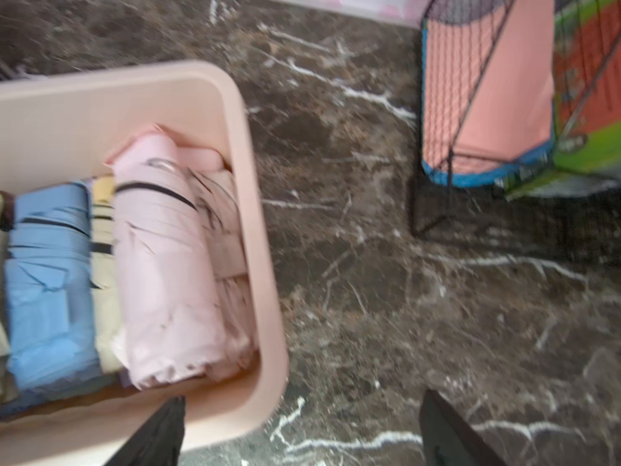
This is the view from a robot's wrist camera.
[request] What is the lateral distance, with direction, from the gripper tips to the pink umbrella @ (163, 270)? Tell me briefly.
[reply] 7.8cm left or so.
[request] The pink umbrella @ (163, 270) — how far ahead of the fingertips along the approach axis? Tell me briefly.
[reply] Approximately 7.9cm.
